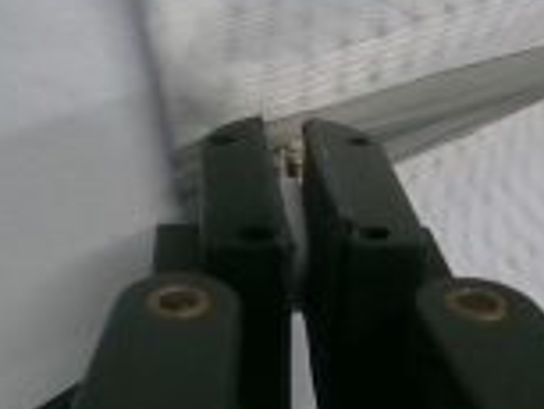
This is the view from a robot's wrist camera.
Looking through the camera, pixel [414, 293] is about 3.2 inches away.
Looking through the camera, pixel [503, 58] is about 6.6 inches away.
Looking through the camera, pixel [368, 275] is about 3.2 inches away.
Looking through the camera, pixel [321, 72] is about 5.4 inches away.
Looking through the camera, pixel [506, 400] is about 2.4 inches away.
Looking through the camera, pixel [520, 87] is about 6.6 inches away.
